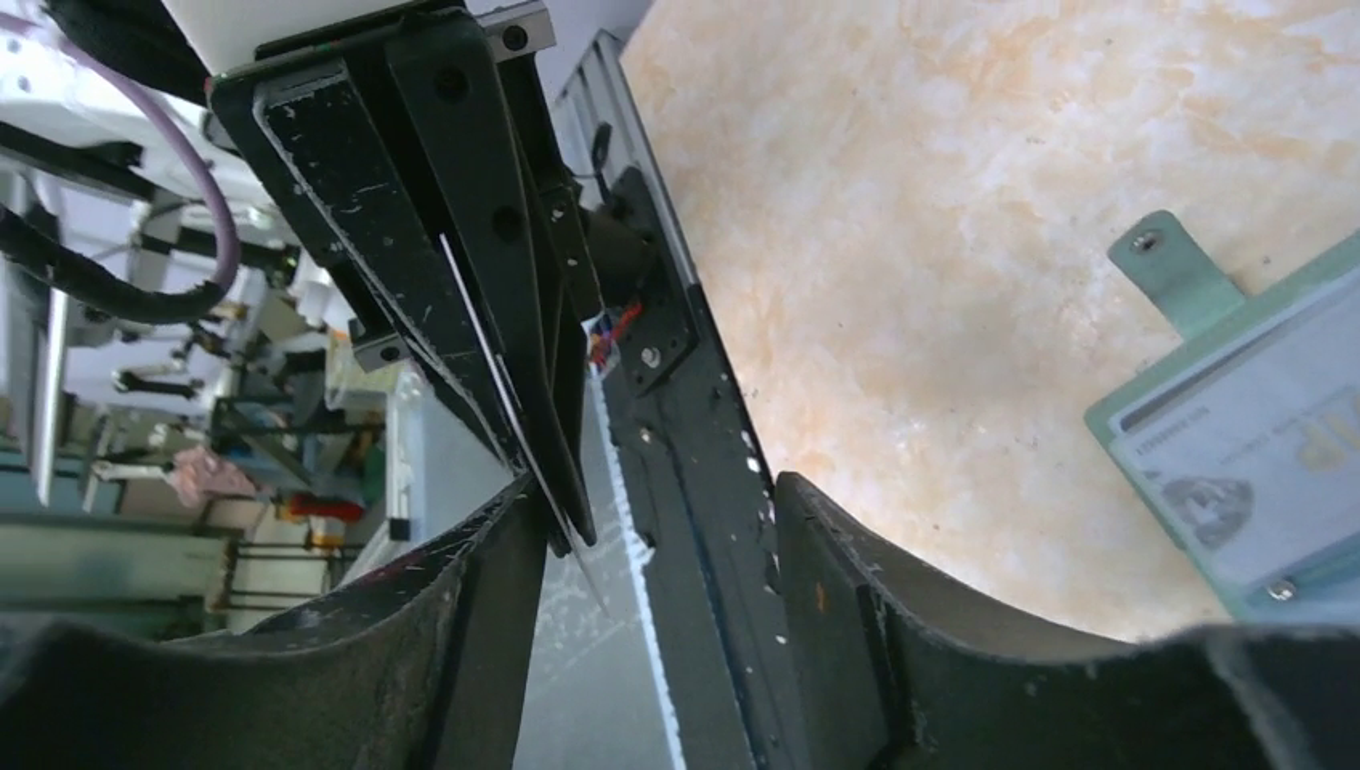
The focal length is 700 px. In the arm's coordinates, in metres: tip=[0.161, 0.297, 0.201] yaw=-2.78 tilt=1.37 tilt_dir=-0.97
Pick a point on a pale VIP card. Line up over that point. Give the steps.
Pale VIP card: at (1234, 449)
Where the gripper would land: (1049, 566)
Gap right in the picture ≈ 0.069 m
Gap up in the picture ≈ 0.026 m
Picture right, in the arm's axes = (cos(yaw), sin(yaw)) = (cos(-2.78), sin(-2.78)) = (-0.935, -0.354)
Picture up, in the arm's axes = (-sin(yaw), cos(yaw)) = (0.354, -0.935)
Move = gap right * picture right + gap up * picture up = 0.069 * (-0.935, -0.354) + 0.026 * (0.354, -0.935) = (-0.055, -0.049) m
Goal = tip + move = (0.161, 0.297) + (-0.055, -0.049) = (0.106, 0.248) m
Length of the move = sqrt((-0.055)^2 + (-0.049)^2) = 0.074 m
Lined up before moving (within 0.02 m)? 0.074 >= 0.02, so no
